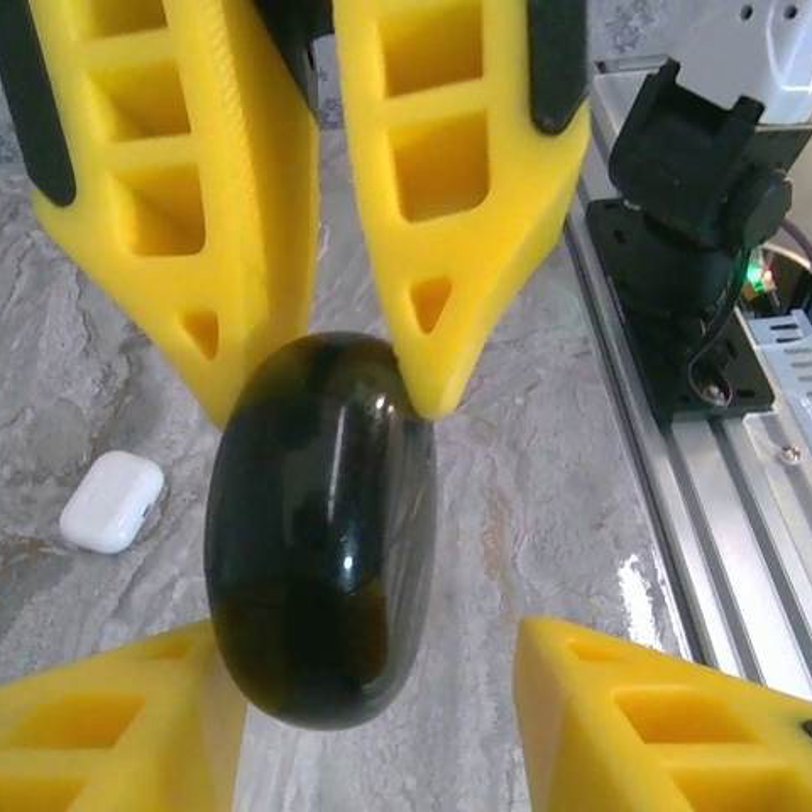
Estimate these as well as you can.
**Question:** open gripper how much for the charging case in mm? Answer in JSON.
**Answer:** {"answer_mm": 42}

**Question:** Guess how far the charging case is from the lens. Use mm. Answer in JSON.
**Answer:** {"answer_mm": 369}

